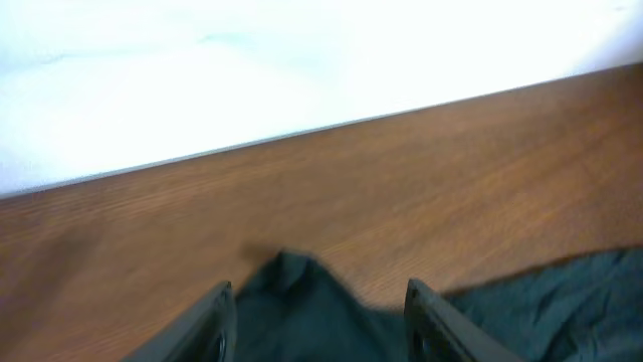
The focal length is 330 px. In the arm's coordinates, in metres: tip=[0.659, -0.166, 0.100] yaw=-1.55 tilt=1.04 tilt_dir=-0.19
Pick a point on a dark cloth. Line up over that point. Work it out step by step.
Dark cloth: pixel (561, 313)
Going straight down, the gripper lands at: (259, 333)
Gap right in the picture ≈ 0.232 m
Gap up in the picture ≈ 0.022 m
Picture right, in the arm's axes = (cos(yaw), sin(yaw)) = (cos(-1.55), sin(-1.55)) = (0.021, -1.000)
Picture up, in the arm's axes = (-sin(yaw), cos(yaw)) = (1.000, 0.021)
Move = gap right · picture right + gap up · picture up = 0.232 · (0.021, -1.000) + 0.022 · (1.000, 0.021) = (0.027, -0.232) m
Goal = tip + move = (0.659, -0.166) + (0.027, -0.232) = (0.686, -0.398) m
Length of the move = √(0.027² + (-0.232)²) = 0.234 m
Already lined up (within 0.02 m)? 0.234 ≥ 0.02, so no
